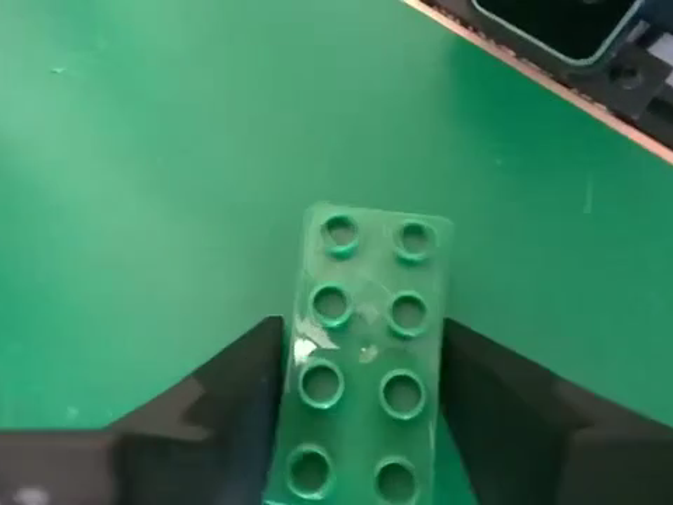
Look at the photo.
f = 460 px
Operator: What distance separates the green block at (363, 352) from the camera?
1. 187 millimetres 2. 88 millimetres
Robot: 2. 88 millimetres
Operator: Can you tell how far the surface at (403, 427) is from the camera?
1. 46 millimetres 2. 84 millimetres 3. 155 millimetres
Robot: 2. 84 millimetres
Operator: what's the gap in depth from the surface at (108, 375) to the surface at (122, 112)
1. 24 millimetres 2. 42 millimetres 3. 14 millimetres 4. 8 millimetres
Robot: 1. 24 millimetres
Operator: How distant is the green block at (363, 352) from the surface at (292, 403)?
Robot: 17 millimetres
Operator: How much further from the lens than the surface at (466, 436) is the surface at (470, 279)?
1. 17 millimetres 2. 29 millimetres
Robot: 2. 29 millimetres
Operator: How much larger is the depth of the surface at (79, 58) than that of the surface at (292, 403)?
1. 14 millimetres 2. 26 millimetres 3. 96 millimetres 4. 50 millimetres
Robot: 4. 50 millimetres
